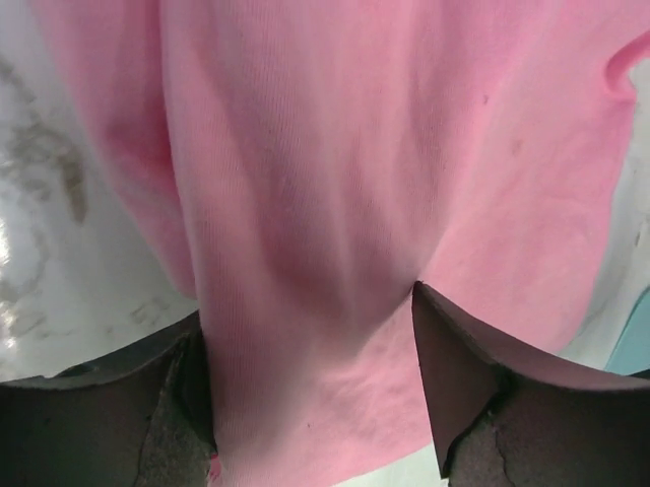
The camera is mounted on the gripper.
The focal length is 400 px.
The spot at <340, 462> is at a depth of 17.7 centimetres.
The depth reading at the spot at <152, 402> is 7.3 centimetres.
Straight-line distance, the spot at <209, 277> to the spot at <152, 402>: 4.2 centimetres.
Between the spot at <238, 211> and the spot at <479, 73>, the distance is 10.8 centimetres.
